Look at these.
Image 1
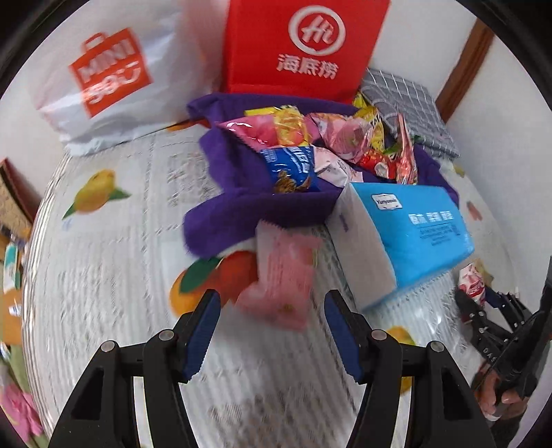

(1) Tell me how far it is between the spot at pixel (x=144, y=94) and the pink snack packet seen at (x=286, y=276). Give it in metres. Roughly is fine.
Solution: 0.25
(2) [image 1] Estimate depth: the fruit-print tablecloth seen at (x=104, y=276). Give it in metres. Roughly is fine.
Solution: 0.13
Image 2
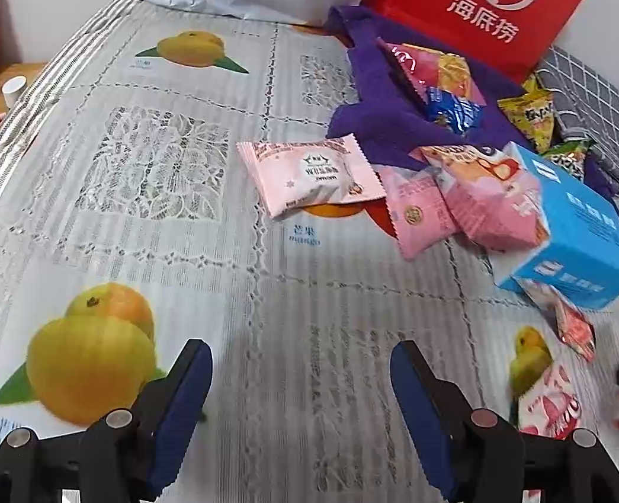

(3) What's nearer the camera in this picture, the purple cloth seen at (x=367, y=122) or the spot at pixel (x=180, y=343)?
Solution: spot at pixel (x=180, y=343)
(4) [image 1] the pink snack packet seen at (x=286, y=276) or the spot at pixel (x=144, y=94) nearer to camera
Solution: pink snack packet seen at (x=286, y=276)
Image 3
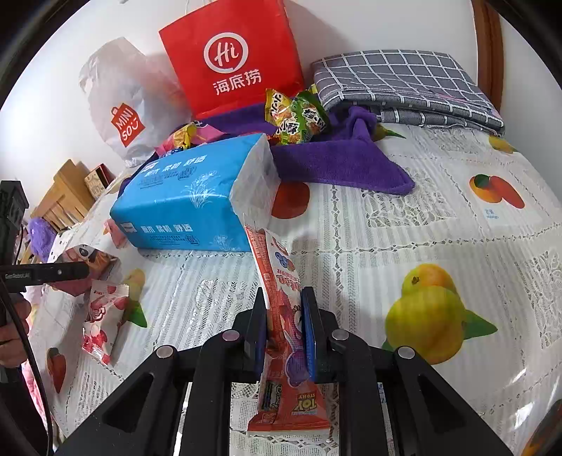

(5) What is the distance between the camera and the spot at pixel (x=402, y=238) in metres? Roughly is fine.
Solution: 0.14
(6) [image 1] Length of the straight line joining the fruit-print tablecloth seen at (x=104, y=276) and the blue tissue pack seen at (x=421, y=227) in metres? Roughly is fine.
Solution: 0.25
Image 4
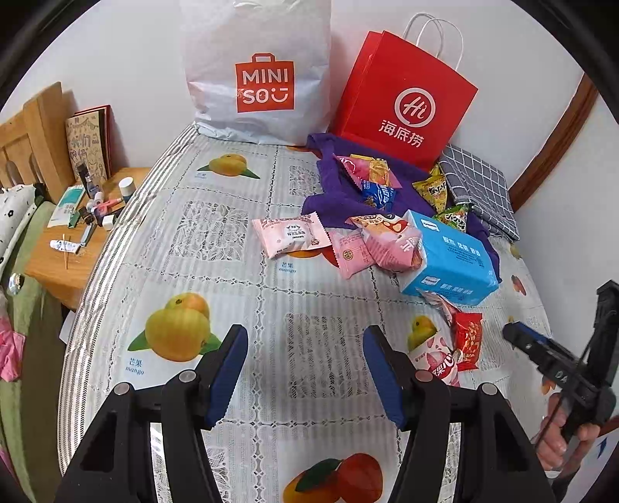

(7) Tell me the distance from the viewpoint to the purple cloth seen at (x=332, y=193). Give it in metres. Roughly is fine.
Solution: 0.27
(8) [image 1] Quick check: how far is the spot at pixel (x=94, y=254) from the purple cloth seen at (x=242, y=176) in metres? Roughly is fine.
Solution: 0.15
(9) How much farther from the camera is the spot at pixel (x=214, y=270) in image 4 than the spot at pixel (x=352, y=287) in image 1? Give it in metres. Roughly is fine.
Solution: 0.05
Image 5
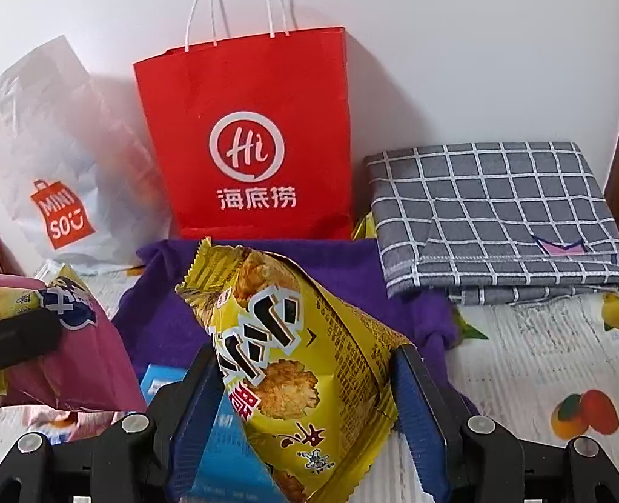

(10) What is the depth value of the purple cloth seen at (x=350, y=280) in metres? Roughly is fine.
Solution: 0.42
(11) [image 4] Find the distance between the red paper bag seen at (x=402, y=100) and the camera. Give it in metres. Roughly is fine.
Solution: 0.32
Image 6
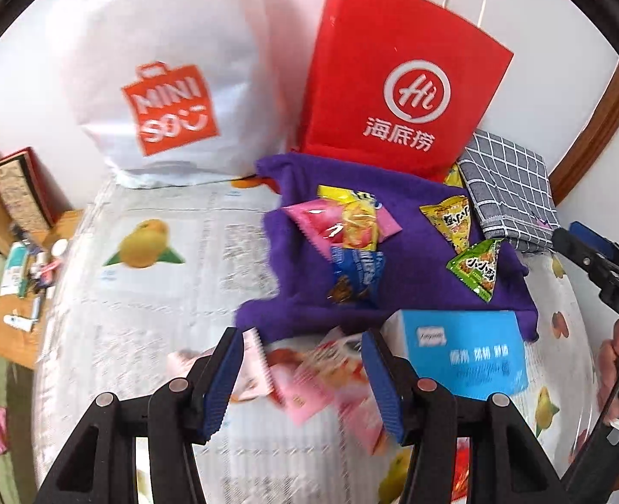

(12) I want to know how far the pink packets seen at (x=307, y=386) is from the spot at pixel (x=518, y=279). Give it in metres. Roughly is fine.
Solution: 0.32
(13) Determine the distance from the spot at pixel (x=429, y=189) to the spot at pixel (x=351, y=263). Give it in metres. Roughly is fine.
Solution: 0.20
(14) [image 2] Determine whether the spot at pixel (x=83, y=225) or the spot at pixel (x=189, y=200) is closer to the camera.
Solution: spot at pixel (x=83, y=225)
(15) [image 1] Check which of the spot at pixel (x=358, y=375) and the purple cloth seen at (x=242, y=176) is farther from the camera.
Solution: purple cloth seen at (x=242, y=176)
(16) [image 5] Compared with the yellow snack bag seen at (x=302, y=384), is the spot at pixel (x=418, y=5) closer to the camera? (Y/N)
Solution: N.
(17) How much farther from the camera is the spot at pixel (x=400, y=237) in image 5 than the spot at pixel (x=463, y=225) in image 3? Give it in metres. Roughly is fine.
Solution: 0.27
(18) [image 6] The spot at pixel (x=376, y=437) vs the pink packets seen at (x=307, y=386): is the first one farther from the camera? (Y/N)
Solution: N.
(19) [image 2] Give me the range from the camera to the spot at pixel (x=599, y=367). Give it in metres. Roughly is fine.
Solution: 0.22
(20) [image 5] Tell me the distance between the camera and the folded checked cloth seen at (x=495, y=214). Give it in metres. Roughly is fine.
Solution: 0.42
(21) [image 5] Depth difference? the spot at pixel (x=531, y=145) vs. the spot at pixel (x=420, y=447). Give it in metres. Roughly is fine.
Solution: 0.37
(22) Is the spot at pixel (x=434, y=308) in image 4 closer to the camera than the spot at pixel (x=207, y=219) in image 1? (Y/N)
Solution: N.
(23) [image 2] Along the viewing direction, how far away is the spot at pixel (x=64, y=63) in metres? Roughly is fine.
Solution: 0.20
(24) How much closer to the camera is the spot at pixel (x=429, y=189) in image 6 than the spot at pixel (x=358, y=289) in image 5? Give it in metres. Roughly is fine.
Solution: 0.07
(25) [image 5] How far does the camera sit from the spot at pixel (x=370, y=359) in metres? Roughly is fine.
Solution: 0.10
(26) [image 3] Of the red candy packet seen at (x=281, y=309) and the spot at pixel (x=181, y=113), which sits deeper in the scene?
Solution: spot at pixel (x=181, y=113)
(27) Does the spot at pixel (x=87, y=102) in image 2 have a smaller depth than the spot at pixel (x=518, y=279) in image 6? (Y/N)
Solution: Y.
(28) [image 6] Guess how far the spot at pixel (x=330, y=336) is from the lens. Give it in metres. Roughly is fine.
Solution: 0.21
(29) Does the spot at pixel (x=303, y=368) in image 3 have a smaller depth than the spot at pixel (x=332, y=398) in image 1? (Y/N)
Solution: Y.
